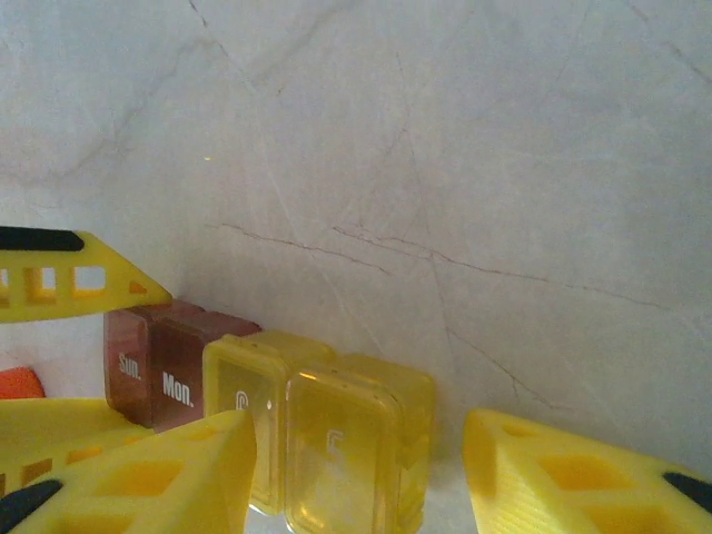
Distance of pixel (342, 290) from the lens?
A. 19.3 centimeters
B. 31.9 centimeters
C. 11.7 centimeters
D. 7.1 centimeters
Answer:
C.
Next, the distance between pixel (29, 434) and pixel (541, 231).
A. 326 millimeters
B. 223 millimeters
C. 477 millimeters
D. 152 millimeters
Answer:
D.
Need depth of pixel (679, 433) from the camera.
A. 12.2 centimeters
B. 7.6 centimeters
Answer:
B.
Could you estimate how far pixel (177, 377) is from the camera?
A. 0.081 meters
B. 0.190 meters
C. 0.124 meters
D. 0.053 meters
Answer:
C.
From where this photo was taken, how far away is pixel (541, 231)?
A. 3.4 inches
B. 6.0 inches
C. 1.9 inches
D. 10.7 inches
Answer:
A.
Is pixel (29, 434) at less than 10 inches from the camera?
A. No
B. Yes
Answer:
B.
